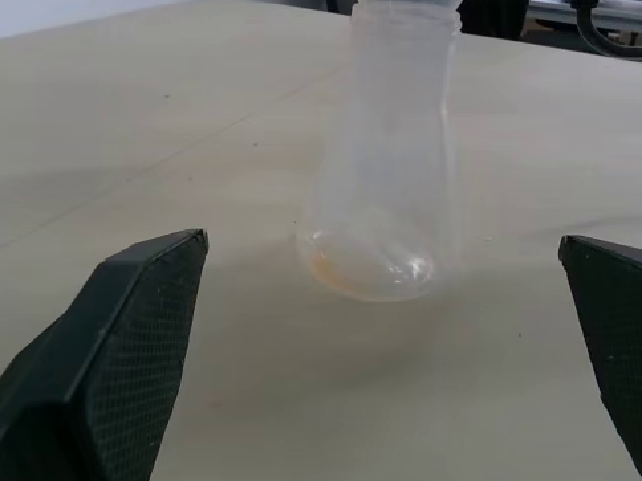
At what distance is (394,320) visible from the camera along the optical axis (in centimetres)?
24.0

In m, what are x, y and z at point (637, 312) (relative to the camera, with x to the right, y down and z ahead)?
(0.047, 0.011, 0.075)

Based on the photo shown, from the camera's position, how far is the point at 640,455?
75 millimetres

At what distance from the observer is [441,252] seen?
0.274 meters

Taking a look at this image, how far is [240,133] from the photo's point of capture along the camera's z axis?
418 millimetres

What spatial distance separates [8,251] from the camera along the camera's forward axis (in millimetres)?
279

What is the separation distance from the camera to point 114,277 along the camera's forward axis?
0.073 metres

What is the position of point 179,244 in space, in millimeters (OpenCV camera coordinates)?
(-24, 1, 89)

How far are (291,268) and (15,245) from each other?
148 mm

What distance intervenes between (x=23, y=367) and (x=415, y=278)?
0.215 metres

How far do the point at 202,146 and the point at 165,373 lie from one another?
1.098ft

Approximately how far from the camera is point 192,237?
3.82 inches

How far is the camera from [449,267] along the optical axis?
10.59 inches

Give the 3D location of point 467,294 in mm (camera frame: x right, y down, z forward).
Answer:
(72, 27, 254)

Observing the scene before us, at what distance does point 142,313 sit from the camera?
2.84 inches
